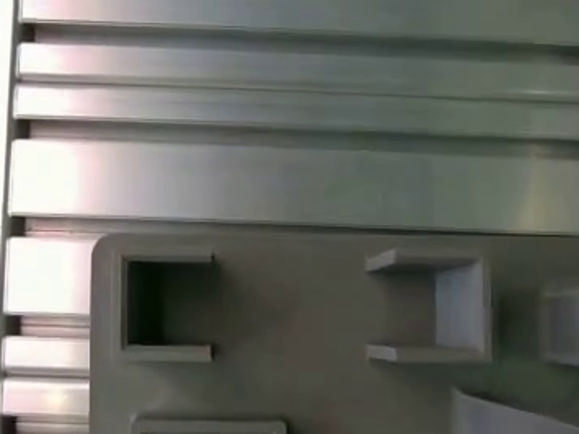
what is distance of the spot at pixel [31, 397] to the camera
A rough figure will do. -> It's 24 centimeters away.
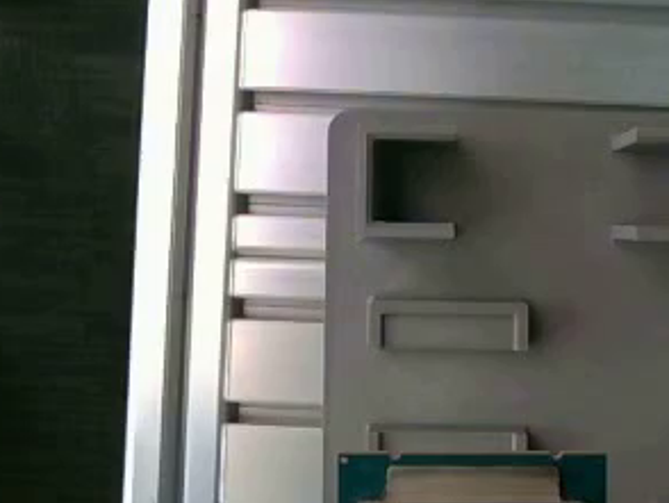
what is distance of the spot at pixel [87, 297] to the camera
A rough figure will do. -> It's 122 centimeters away.
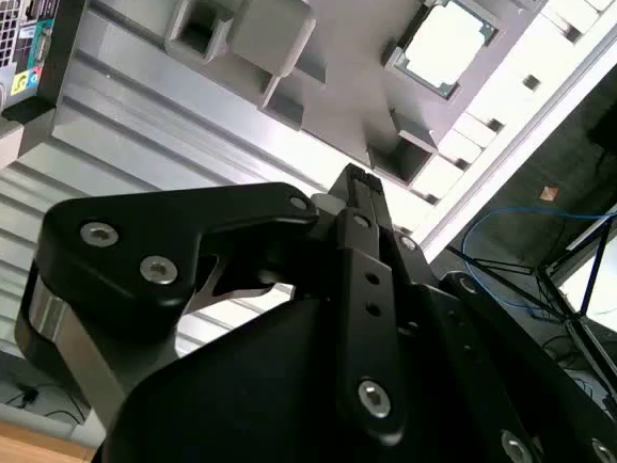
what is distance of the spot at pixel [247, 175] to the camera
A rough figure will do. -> It's 36 centimeters away.
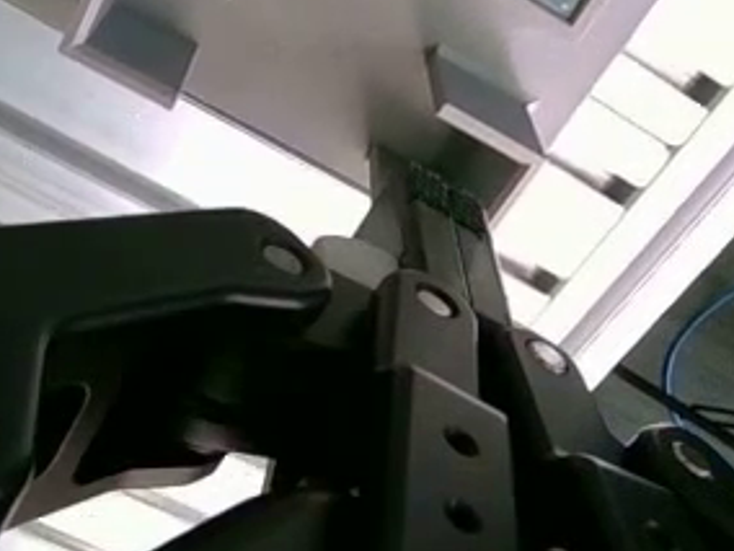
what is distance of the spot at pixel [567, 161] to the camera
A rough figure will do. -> It's 33 centimeters away.
